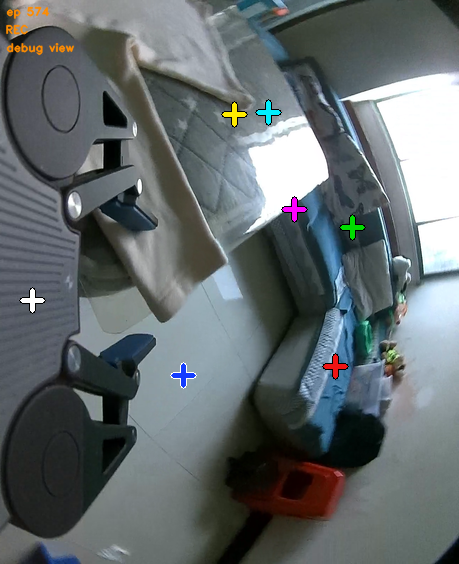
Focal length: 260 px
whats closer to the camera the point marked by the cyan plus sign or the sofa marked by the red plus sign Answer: the point marked by the cyan plus sign
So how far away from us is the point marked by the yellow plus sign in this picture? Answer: 288 mm
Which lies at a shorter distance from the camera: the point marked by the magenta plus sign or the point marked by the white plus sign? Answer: the point marked by the white plus sign
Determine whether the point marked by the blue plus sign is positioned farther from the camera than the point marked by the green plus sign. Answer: no
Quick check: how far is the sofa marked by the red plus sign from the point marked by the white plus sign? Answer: 1561 mm
